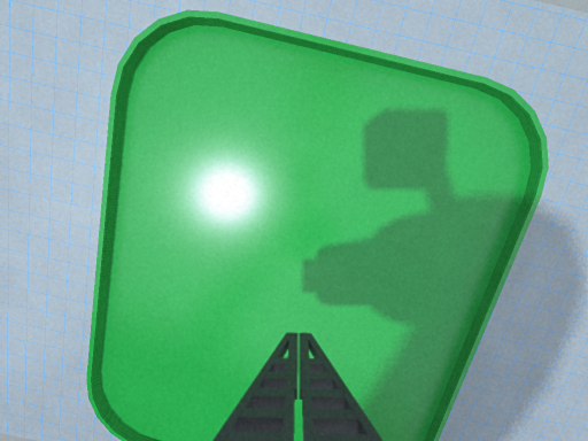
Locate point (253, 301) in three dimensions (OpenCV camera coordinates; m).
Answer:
(-0.029, 0.057, 0.169)

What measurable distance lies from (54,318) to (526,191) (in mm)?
340

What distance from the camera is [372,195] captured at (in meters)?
0.154

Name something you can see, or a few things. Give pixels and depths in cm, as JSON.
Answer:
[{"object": "tray", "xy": [299, 224], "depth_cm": 15.9}]

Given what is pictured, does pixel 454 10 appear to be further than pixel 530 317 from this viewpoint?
No

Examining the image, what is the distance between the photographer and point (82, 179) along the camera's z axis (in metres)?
0.160

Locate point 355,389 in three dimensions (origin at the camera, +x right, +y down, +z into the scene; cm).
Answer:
(4.6, 12.7, 18.0)

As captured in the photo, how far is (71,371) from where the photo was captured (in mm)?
187

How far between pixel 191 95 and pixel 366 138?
11.1 centimetres

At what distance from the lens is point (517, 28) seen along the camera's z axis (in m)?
0.138

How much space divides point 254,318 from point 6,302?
18.7 cm

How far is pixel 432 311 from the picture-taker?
0.167 m

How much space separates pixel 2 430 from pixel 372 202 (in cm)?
35.1

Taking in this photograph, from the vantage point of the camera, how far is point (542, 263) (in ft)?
0.531

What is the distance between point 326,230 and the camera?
15.9cm

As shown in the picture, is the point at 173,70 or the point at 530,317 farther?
the point at 530,317

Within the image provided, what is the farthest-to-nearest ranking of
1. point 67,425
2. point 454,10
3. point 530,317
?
1. point 67,425
2. point 530,317
3. point 454,10

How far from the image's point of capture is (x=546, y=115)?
0.477 feet
